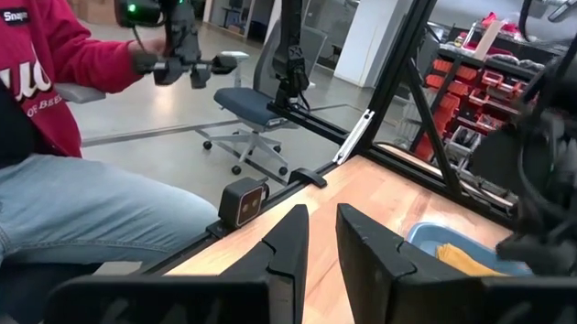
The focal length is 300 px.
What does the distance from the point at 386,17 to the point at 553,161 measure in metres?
5.593

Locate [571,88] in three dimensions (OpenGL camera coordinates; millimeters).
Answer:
(269, 70, -278)

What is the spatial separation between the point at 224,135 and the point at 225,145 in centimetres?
24.9

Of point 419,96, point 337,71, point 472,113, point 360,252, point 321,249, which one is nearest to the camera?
point 360,252

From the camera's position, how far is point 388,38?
5.116m

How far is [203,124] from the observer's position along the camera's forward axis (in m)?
2.677

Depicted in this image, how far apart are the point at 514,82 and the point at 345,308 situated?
6.977 feet

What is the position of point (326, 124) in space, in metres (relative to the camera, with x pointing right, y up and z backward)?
(0.098, 0.095, -0.767)

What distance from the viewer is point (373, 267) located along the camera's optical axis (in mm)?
69

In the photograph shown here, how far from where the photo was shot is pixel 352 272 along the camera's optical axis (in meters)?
0.085

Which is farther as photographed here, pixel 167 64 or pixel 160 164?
pixel 160 164

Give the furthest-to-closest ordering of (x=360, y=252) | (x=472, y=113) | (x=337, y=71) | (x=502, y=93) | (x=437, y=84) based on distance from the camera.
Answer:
1. (x=337, y=71)
2. (x=437, y=84)
3. (x=472, y=113)
4. (x=502, y=93)
5. (x=360, y=252)

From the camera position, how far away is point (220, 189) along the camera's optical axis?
186.7cm

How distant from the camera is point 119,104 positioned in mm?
2536

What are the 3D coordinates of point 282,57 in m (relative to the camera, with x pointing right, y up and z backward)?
(-0.015, 0.261, -0.741)

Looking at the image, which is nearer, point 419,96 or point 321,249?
point 321,249

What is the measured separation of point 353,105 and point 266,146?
2.718 metres

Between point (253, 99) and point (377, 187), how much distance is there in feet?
5.343

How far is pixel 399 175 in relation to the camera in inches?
26.19

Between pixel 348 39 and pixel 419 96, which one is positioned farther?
pixel 348 39

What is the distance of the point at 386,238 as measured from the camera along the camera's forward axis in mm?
75

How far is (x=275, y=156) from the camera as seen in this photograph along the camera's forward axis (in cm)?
230.2

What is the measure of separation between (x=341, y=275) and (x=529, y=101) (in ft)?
0.910
